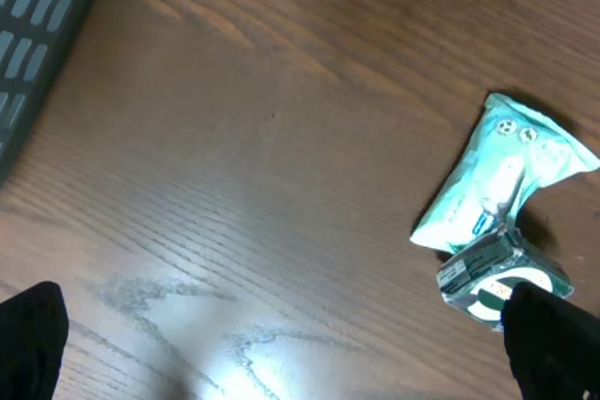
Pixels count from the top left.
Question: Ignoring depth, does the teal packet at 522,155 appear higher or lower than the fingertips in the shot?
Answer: higher

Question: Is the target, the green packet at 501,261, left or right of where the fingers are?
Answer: right

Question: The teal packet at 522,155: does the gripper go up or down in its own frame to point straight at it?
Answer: down

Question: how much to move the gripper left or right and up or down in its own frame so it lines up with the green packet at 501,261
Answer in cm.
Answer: right: 14 cm / down: 12 cm

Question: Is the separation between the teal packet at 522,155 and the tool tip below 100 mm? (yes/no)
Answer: no

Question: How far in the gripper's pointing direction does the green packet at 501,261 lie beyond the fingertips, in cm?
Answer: 16 cm

